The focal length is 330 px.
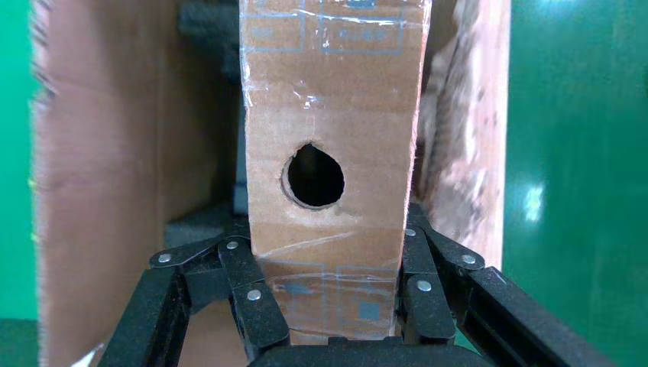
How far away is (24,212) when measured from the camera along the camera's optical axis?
1.551 ft

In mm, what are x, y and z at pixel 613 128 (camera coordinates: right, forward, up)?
(335, 386, 69)

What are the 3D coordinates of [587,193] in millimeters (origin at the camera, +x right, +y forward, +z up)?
(315, 399, -8)

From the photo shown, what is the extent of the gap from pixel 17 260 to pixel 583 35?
2.637 ft

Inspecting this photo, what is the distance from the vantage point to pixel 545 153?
39.6 centimetres

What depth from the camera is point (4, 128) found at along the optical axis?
0.45 metres

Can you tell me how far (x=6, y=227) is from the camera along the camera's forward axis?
1.562 feet

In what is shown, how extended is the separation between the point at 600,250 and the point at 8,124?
0.79 m

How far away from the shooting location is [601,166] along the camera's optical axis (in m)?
0.39

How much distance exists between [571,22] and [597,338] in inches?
15.31

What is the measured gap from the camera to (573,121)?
15.28 inches

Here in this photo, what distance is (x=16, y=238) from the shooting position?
479mm

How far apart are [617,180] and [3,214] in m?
0.81

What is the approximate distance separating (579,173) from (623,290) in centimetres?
16.1

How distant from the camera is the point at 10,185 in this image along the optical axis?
18.37 inches

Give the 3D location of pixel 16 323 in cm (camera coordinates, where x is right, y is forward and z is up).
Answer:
(-46.6, 49.7, -20.5)

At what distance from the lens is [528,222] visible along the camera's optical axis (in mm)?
410
